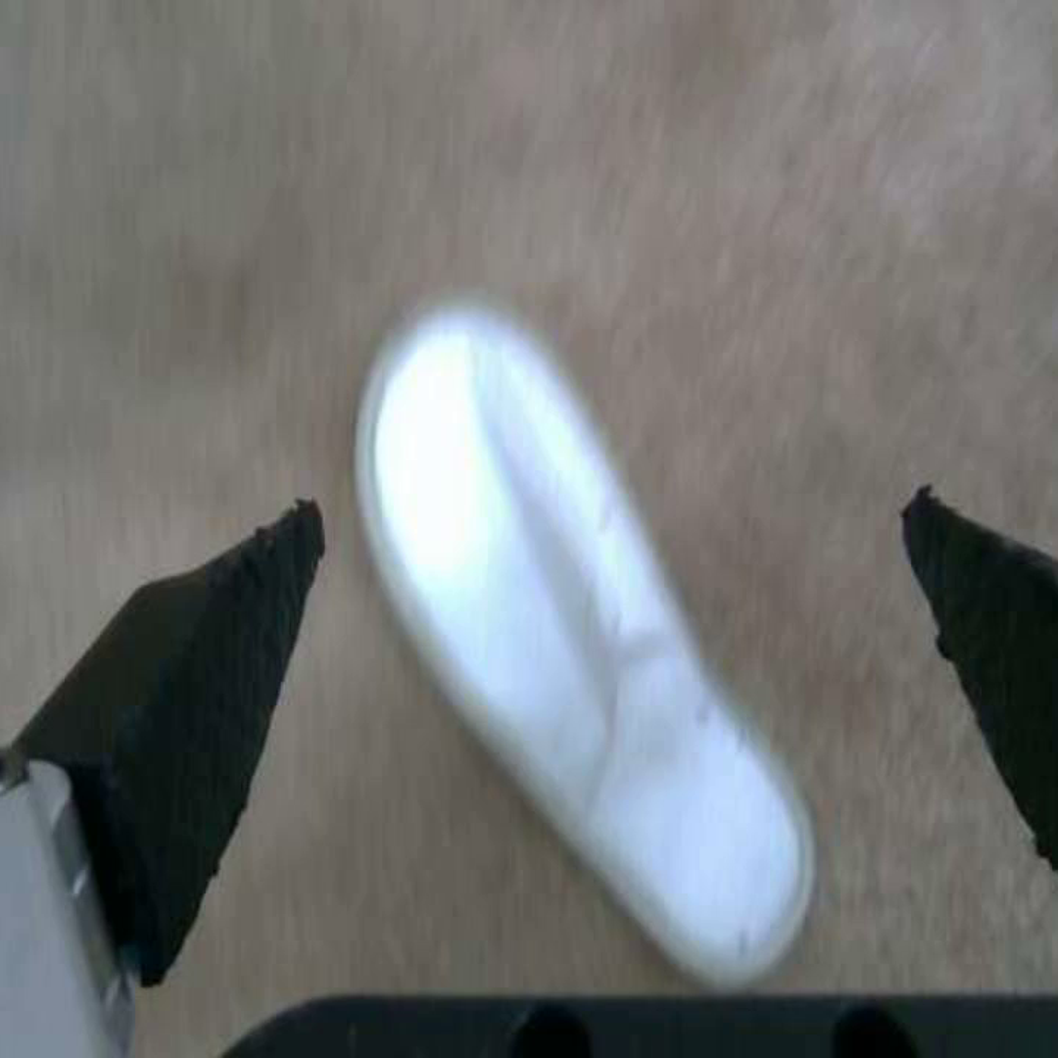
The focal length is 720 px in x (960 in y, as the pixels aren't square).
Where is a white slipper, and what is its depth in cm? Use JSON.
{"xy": [522, 570], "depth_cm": 29.4}
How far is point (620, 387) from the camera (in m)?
0.35
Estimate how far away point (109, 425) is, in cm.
28.3
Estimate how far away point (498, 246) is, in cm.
34.2
